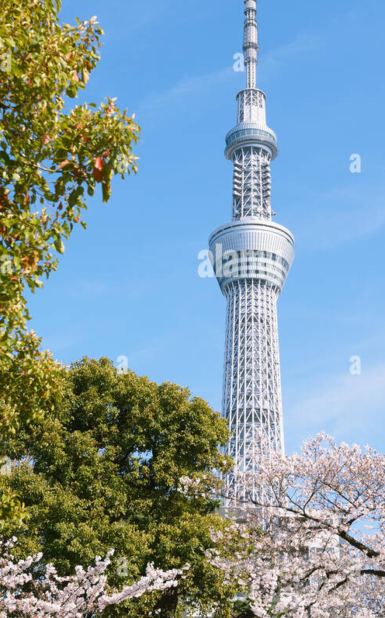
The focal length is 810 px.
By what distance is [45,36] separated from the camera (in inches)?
283

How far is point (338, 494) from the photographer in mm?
12930

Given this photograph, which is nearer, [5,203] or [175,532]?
[5,203]

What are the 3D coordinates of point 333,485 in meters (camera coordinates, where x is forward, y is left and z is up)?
(12.89, -2.26, -2.83)

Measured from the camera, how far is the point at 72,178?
7302 millimetres

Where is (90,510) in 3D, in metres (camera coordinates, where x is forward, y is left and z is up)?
(18.87, 2.34, -4.64)

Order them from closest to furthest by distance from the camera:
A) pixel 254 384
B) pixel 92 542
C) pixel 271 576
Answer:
pixel 271 576, pixel 92 542, pixel 254 384

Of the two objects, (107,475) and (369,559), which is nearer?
(369,559)

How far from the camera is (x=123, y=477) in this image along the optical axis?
20.0 metres

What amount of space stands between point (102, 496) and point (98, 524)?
0.91m

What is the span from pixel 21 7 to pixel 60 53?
24.4 inches

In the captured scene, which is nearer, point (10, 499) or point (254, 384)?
point (10, 499)

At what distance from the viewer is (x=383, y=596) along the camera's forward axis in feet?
42.0

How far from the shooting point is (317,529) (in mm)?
12356

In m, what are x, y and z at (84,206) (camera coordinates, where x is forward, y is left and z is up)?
(7.55, 1.00, 0.94)

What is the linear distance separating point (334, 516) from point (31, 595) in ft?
15.1

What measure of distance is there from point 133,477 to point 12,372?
12175 millimetres

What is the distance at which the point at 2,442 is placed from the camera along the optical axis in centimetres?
927

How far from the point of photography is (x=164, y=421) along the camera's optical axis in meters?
20.5

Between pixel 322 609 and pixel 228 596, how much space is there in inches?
265

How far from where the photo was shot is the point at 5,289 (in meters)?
6.60

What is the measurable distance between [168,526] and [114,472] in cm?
196

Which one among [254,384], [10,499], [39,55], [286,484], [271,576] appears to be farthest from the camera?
[254,384]
